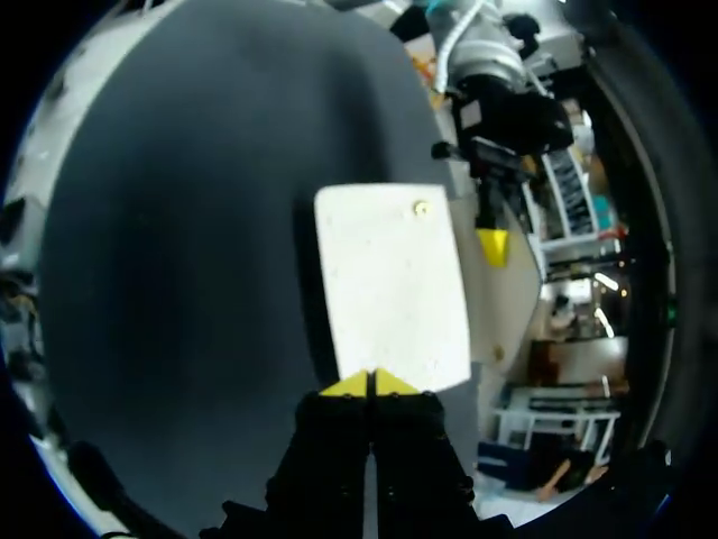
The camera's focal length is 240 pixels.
Which is farther from the spot the photo was taken from, point (516, 258) or point (182, 303)? Point (516, 258) is the farther one.
Distance of point (349, 308) from the lens? Somewhere near 18.5 cm.
Check whether the distance from the camera to point (196, 157) exceeds 30 cm. (Y/N) N
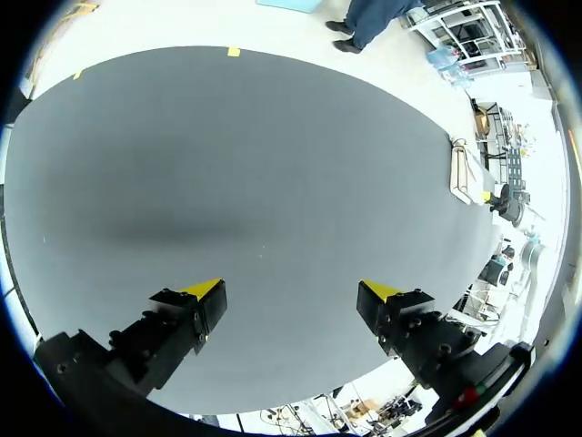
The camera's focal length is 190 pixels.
Which is farther from the spot the photo was taken from, point (168, 299) or point (228, 286)? Point (228, 286) is the farther one.
Distance of point (265, 116) from the lens? Somewhere near 20.7 cm.
Check whether the distance from the camera to point (338, 237) exceeds 10 cm. (Y/N) Y
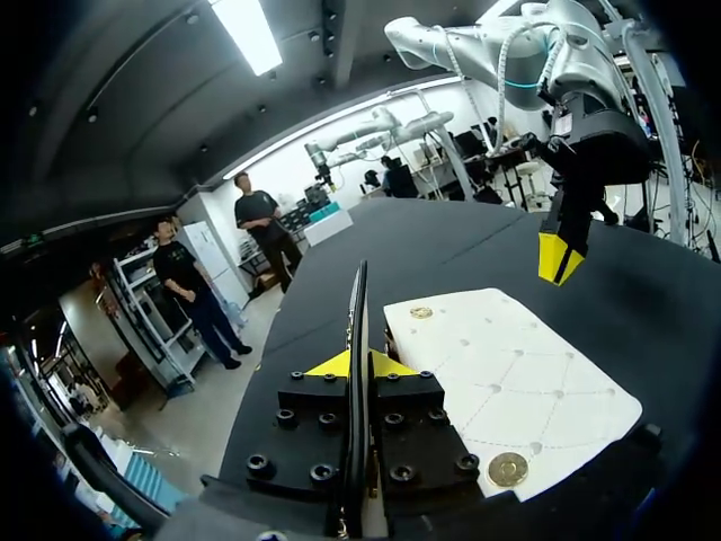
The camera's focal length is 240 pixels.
Which is farther from the spot the photo was taken from, point (510, 118) or point (319, 358)? Point (510, 118) is the farther one.
Distance of point (349, 253) from the lens? Somewhere near 88.1 cm.
Check whether the distance from the camera to point (340, 340) exceeds 60 cm. (Y/N) N
